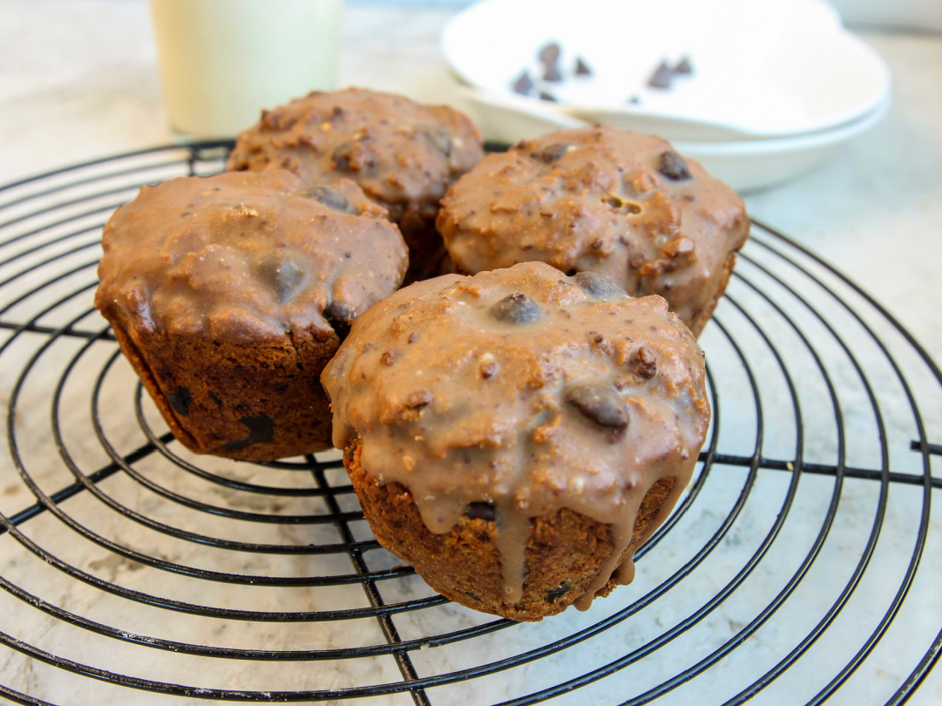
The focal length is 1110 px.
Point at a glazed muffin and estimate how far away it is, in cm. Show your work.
Position in the image: (519, 431)
Edge pixels: (335, 424), (705, 434)
Apparent size = √((705 - 335)² + (434 - 424)²) = 370 px
Actual size ≈ 7.4 cm
Distance = focal length × actual size / apparent size = 1110 × 7.4 / 370 = 22.2 cm
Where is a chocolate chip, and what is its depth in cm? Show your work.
Position in the image: (599, 403)
Edge pixels: (570, 390), (627, 418)
Apparent size = √((627 - 570)² + (418 - 390)²) = 64 px
Actual size ≈ 1.2 cm
Distance = focal length × actual size / apparent size = 1110 × 1.2 / 64 = 20.8 cm
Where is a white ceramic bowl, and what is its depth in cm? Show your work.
Position in the image: (712, 155)
Edge pixels: (461, 105), (878, 120)
Apparent size = √((878 - 461)² + (120 - 105)²) = 417 px
Actual size ≈ 14.7 cm
Distance = focal length × actual size / apparent size = 1110 × 14.7 / 417 = 39.1 cm
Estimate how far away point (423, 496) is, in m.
0.213
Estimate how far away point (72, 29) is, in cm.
54.7
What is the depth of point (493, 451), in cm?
21.0
